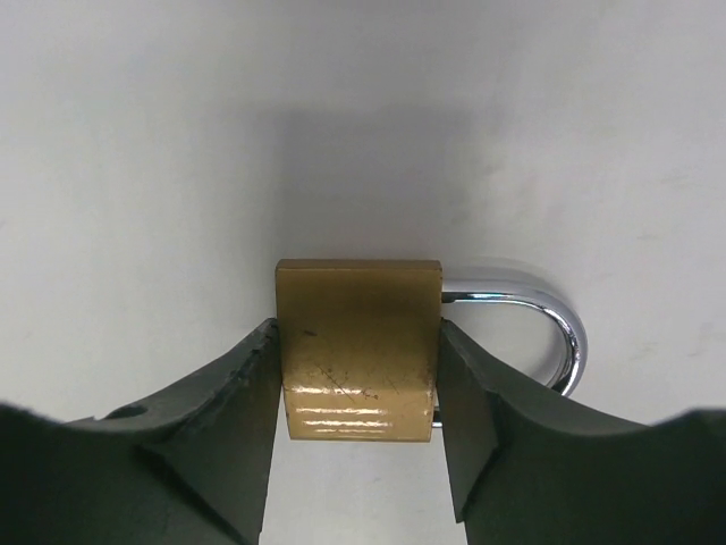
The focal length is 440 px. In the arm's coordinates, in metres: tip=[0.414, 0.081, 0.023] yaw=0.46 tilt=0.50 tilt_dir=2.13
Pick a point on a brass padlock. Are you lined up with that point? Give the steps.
Brass padlock: at (360, 307)
Where the gripper would land: (360, 327)
Offset right in the image ≈ 0.001 m
Offset up in the image ≈ 0.013 m
Image right, in the arm's axes = (cos(yaw), sin(yaw)) = (cos(0.46), sin(0.46)) = (0.896, 0.444)
Image up, in the arm's axes = (-sin(yaw), cos(yaw)) = (-0.444, 0.896)
Move = offset right × image right + offset up × image up = 0.001 × (0.896, 0.444) + 0.013 × (-0.444, 0.896) = (-0.005, 0.012) m
New position = tip + move = (0.414, 0.081) + (-0.005, 0.012) = (0.409, 0.093) m
Distance to move = √((-0.005)² + 0.012²) = 0.013 m
Lined up (within 0.02 m)? 0.013 < 0.02, so yes
